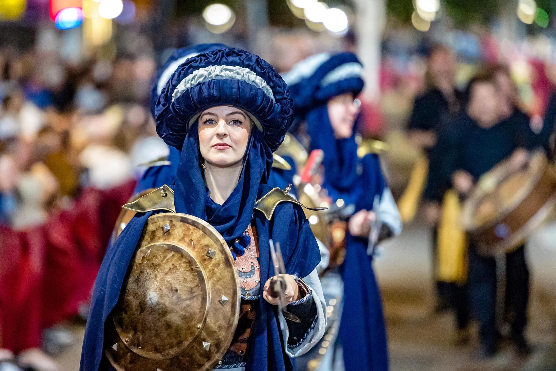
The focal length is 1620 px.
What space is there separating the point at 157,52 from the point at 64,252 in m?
15.9

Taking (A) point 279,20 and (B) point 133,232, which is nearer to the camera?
(B) point 133,232

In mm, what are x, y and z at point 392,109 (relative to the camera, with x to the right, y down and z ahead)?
(2334, -1558, 33125)

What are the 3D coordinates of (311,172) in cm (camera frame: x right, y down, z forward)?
(19, -7, 915)

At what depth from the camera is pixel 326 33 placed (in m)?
38.4

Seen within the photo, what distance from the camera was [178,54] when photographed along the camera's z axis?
8.15 meters

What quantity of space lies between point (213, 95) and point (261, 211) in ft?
1.57

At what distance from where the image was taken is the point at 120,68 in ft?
78.3

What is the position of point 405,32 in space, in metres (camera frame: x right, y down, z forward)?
(2.85, -3.41, 36.16)

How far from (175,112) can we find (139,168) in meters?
10.7

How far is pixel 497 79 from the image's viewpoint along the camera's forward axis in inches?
614

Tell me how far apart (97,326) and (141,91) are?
17.7 meters

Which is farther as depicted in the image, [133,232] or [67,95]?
[67,95]

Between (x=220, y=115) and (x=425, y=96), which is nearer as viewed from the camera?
(x=220, y=115)

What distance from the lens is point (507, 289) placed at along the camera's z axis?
46.0 feet

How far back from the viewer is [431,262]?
59.9ft

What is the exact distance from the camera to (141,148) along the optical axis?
1636 centimetres

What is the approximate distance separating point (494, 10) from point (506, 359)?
14.8 meters

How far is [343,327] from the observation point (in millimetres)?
9211

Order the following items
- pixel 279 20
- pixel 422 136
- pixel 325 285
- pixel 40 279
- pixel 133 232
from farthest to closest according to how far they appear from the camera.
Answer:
pixel 279 20, pixel 422 136, pixel 40 279, pixel 325 285, pixel 133 232

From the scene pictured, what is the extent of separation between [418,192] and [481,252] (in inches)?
169

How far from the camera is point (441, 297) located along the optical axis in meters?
16.7

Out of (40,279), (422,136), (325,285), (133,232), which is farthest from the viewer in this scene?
(422,136)
